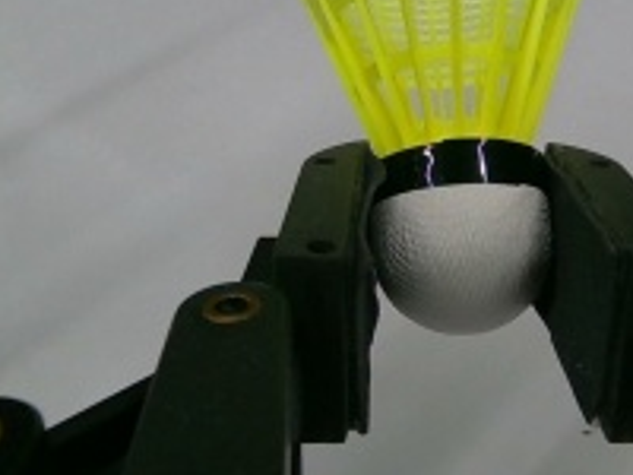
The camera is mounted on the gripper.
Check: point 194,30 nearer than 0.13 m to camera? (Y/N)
N
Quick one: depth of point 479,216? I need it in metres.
about 0.084 m
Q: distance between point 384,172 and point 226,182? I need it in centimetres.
about 13.1 cm
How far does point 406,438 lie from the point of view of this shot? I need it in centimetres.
about 16.7 cm
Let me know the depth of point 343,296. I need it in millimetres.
about 77 mm
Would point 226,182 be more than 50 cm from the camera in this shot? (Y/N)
N
